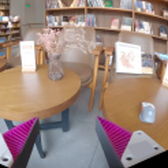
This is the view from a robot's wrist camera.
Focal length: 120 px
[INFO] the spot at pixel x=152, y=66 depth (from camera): 110.9 cm
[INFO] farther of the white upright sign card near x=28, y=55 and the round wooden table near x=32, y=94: the white upright sign card
